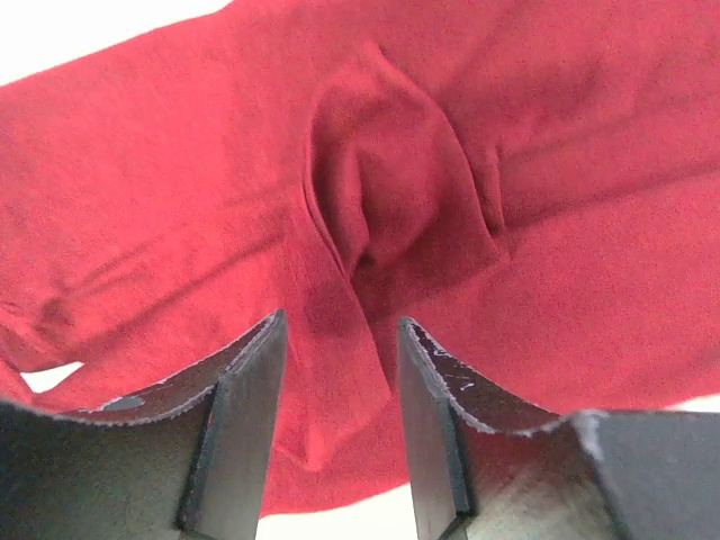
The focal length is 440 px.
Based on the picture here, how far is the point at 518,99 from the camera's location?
0.578 ft

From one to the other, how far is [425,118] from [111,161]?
5.30 inches

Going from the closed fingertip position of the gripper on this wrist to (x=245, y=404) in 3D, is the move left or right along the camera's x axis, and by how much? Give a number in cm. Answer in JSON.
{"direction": "left", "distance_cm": 1.9}

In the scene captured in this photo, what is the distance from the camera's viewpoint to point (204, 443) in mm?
73

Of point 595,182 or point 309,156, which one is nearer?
point 309,156

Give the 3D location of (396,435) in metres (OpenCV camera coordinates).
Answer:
(0.019, 0.082, 0.222)

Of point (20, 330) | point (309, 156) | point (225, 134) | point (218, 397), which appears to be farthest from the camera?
point (20, 330)

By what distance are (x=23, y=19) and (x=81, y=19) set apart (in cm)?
2.3

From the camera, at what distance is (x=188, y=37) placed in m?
0.176

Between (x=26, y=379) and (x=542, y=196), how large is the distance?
262 millimetres

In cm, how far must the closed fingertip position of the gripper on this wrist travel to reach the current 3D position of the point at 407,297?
5.7

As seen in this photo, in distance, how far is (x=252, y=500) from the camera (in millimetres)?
105

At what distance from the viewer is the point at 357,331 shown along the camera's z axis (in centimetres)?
19.2

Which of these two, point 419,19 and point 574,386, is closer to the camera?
point 419,19

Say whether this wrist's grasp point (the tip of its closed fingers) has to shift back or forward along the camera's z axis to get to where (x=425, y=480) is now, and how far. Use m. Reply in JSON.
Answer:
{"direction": "back", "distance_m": 0.064}

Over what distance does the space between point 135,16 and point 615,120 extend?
200mm

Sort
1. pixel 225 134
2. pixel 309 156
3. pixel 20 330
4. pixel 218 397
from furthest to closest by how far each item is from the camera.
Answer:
1. pixel 20 330
2. pixel 225 134
3. pixel 309 156
4. pixel 218 397

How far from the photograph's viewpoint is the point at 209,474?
0.247 feet

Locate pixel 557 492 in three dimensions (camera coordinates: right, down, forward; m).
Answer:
(0.017, 0.018, 0.036)

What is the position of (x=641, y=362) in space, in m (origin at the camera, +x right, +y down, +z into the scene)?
(0.139, 0.044, 0.214)

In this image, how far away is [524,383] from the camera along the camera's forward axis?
0.215 metres

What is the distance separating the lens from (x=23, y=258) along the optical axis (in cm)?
19.9

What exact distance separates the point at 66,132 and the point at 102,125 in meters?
0.016

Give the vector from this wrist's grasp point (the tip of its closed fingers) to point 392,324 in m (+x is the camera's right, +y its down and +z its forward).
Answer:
(0.021, 0.006, 0.053)

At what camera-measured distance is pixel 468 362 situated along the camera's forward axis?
211 millimetres

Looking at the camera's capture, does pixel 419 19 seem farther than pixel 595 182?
No

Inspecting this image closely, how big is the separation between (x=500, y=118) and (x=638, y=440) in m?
0.168
